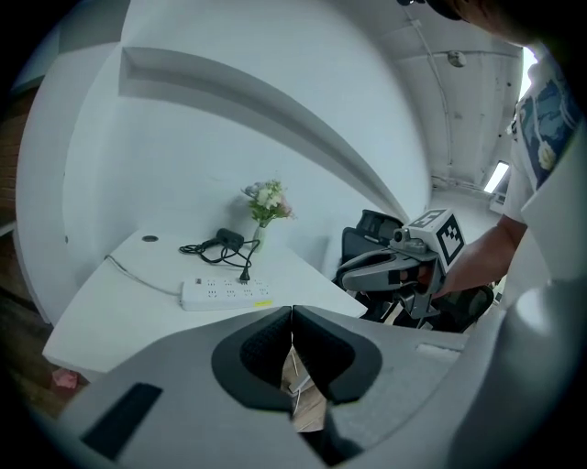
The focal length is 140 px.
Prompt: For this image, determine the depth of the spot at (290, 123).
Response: 27.2 in from the camera.

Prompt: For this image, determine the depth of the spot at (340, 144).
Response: 32.0 in from the camera.

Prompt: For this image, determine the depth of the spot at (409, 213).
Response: 79.8 in from the camera.

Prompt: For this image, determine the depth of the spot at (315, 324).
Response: 3.0 in from the camera.

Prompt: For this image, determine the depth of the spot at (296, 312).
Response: 3.9 in from the camera.

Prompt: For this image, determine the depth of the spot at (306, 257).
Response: 42.7 in from the camera.

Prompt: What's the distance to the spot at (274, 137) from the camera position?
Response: Close to 26.6 in.

